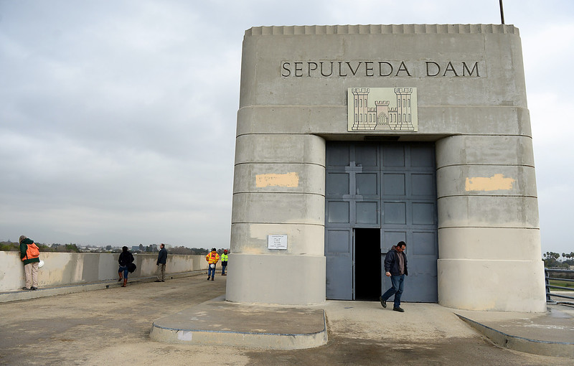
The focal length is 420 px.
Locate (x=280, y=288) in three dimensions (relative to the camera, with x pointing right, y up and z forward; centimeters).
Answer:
(-16, -282, 1112)

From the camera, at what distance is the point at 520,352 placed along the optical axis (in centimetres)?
731

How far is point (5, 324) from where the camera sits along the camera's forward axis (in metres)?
8.58

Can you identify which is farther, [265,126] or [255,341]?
[265,126]

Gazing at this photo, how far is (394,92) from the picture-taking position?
38.8 ft

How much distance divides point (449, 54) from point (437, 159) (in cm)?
302

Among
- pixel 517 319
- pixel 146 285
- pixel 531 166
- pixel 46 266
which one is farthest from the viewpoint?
pixel 146 285

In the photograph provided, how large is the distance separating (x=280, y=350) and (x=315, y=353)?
1.93ft

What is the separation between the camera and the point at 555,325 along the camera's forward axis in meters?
8.86

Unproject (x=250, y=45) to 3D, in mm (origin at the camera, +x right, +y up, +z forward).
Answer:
(-1109, 4125, 12523)

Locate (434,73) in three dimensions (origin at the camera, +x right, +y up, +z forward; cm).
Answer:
(421, 313, 1192)

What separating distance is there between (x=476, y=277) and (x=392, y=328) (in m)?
3.43

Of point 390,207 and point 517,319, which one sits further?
point 390,207

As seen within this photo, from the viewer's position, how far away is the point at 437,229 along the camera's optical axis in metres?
12.0

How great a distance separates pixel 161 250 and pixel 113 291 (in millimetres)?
4667

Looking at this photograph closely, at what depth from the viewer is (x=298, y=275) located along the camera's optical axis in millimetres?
11133

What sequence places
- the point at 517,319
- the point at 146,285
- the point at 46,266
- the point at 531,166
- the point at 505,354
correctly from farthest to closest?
the point at 146,285
the point at 46,266
the point at 531,166
the point at 517,319
the point at 505,354

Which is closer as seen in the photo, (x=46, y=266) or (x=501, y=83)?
(x=501, y=83)

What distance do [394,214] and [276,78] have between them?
5.27 meters

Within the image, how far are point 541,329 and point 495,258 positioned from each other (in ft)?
9.05

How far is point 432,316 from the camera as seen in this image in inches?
392

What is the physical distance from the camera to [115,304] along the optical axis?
11.9m

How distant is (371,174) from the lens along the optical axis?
12.4 meters
